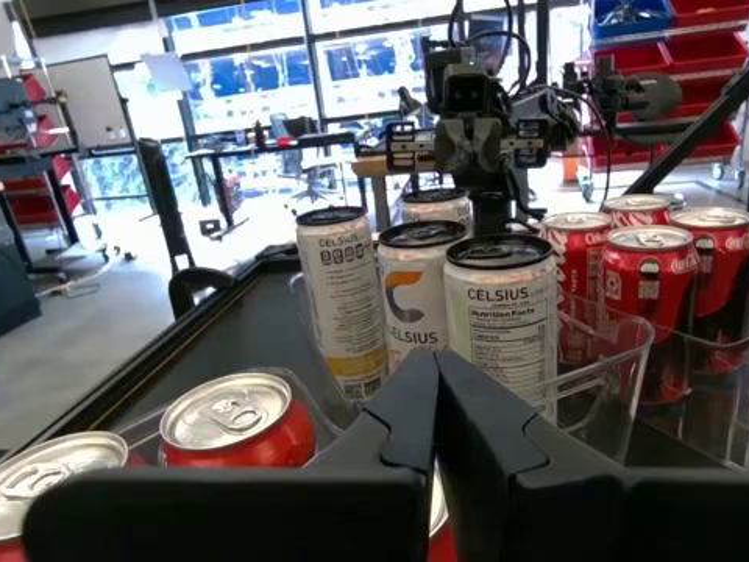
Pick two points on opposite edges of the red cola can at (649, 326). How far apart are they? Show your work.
Real span ~ 13.3 cm
Edges: (649, 227), (649, 405)
Span in pixels = 405 - 227 = 178 px
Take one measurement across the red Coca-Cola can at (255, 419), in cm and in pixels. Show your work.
Real span ~ 6.8 cm
Edges: (163, 419), (309, 419)
Span in pixels = 309 - 163 = 146 px
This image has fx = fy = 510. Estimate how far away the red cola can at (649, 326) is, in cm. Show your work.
Distance = focal length * real span / span in pixels = 510 * 13.3 / 178 = 38.1 cm
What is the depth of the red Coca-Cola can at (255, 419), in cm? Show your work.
Distance = focal length * real span / span in pixels = 510 * 6.8 / 146 = 23.8 cm
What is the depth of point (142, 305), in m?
3.14
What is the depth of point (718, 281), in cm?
37.6
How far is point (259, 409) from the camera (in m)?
0.24
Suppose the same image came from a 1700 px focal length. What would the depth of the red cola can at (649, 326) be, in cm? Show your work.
Distance = focal length * real span / span in pixels = 1700 * 13.3 / 178 = 127.0 cm
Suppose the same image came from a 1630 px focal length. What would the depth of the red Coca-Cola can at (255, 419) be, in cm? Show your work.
Distance = focal length * real span / span in pixels = 1630 * 6.8 / 146 = 75.9 cm
